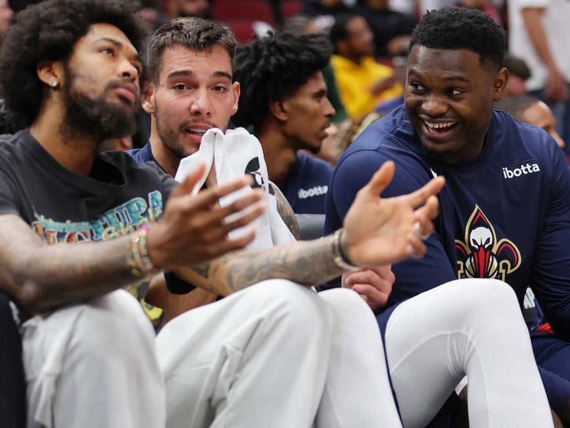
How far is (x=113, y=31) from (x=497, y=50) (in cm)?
124

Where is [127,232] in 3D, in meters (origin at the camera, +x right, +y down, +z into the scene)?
(-0.40, 0.05, 2.68)

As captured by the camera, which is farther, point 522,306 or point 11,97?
point 522,306

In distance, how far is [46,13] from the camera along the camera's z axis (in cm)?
272

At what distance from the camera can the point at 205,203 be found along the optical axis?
206 centimetres

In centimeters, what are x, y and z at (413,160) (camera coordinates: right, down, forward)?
(39, -16, 315)

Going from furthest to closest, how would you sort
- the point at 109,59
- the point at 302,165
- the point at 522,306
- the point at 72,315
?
1. the point at 302,165
2. the point at 522,306
3. the point at 109,59
4. the point at 72,315

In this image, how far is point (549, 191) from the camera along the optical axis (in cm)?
326

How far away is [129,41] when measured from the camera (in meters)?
2.80

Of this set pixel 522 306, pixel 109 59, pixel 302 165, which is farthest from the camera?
pixel 302 165

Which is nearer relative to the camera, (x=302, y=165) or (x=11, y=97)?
(x=11, y=97)

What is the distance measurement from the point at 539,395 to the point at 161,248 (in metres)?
1.04

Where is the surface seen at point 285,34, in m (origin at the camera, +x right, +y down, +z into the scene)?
(0.00, -0.81, 4.65)

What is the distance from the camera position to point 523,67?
6407 mm

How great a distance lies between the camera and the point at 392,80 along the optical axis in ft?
24.1

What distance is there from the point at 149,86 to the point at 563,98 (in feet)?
13.6

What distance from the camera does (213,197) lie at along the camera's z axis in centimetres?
206

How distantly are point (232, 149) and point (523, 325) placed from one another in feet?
3.46

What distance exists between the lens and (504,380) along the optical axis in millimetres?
2528

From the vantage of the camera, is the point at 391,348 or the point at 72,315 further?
the point at 391,348

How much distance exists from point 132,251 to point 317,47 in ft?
8.51

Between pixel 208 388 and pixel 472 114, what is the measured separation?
127 cm

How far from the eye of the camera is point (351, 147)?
126 inches
